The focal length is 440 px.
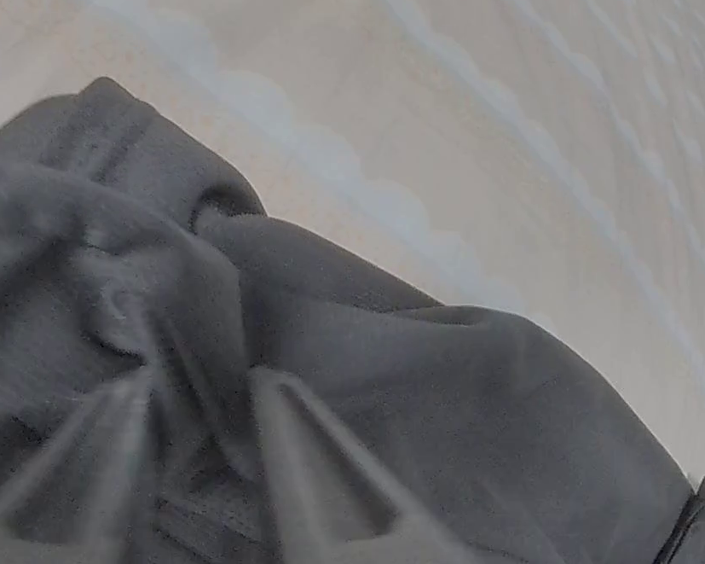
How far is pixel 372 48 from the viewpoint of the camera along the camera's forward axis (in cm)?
14.7

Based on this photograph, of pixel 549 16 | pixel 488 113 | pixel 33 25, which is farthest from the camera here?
pixel 549 16

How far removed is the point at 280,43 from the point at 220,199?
2.49 inches

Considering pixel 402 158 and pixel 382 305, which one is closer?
pixel 382 305

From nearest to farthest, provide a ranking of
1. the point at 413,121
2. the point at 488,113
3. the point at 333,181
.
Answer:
the point at 333,181
the point at 413,121
the point at 488,113

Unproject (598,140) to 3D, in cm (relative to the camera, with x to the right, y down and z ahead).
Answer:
(13.7, -6.7, 23.2)

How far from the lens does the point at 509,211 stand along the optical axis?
181 mm

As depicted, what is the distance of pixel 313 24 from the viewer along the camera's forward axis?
0.437ft

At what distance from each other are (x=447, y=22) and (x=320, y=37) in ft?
0.228

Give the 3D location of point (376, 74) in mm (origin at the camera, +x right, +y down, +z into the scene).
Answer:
(11, -70, 147)

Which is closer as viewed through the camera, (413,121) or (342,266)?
(342,266)

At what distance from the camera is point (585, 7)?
0.837 feet

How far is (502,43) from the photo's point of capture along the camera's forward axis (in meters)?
0.192

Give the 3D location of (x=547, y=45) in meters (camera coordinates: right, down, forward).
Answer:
(0.111, -0.115, 0.216)

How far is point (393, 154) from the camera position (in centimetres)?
14.8

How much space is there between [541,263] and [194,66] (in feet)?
0.515

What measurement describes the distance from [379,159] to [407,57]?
0.046 metres

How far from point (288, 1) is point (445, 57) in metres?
0.071

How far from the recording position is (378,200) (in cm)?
14.3

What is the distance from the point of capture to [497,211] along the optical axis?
0.176m

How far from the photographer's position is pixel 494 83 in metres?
0.184

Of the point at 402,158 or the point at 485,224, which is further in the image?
the point at 485,224

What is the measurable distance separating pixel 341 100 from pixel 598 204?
0.517 ft
